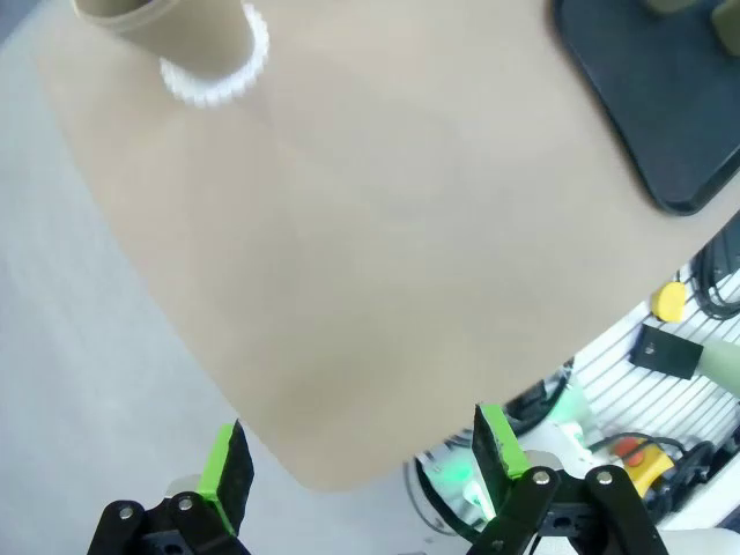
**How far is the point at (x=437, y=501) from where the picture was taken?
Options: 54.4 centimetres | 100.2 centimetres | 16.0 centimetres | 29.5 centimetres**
54.4 centimetres

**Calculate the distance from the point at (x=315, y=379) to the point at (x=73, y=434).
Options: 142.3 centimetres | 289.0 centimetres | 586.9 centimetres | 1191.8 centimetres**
142.3 centimetres

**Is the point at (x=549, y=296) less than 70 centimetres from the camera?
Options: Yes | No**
Yes

